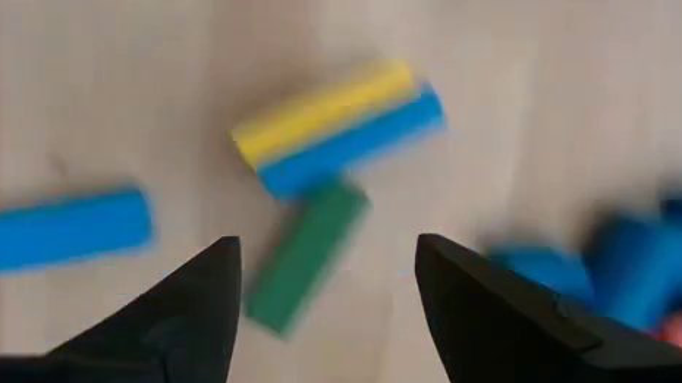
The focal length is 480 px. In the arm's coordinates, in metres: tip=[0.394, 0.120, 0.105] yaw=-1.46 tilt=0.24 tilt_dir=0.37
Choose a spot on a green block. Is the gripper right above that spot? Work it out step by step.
Green block: at (304, 254)
Where the gripper would land: (317, 196)
Error right in the image ≈ -0.006 m
Error up in the image ≈ -0.026 m
Image right, in the arm's axes = (cos(yaw), sin(yaw)) = (cos(-1.46), sin(-1.46)) = (0.111, -0.994)
Image up, in the arm's axes = (-sin(yaw), cos(yaw)) = (0.994, 0.111)
Move = error right * image right + error up * image up = -0.006 * (0.111, -0.994) + (-0.026) * (0.994, 0.111) = (-0.027, 0.003) m
Target = tip + move = (0.394, 0.120) + (-0.027, 0.003) = (0.367, 0.123) m
Distance to move = sqrt((-0.027)^2 + 0.003^2) = 0.027 m
Lined up (within 0.02 m)? 0.027 >= 0.02, so no
